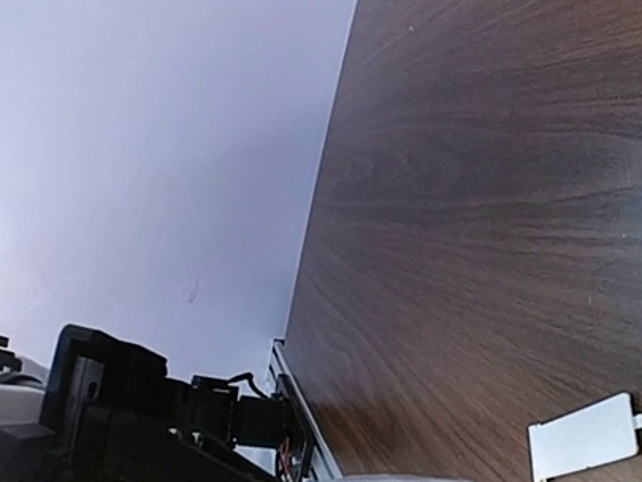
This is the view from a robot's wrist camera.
### Does the camera see the dark wooden table seen at [604, 95] at a greater distance than the surface at [504, 417]?
a: Yes b: No
b

### Is the gap between the camera and the surface at [321, 238] smaller than 100cm?
a: No b: Yes
b

### camera to the surface at [292, 37] distance pls
a: 78.0cm b: 46.1cm
a

### Which of these two is further from the camera: the surface at [625, 360], the surface at [30, 156]?
a: the surface at [30, 156] b: the surface at [625, 360]
a

